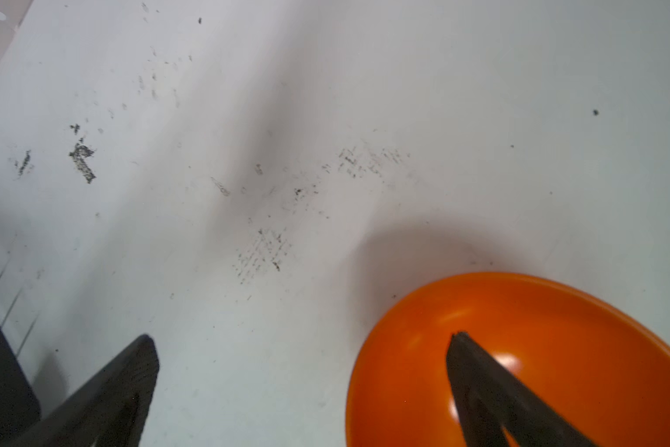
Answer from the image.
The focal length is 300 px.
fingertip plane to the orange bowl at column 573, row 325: 0.008 m
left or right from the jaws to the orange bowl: right
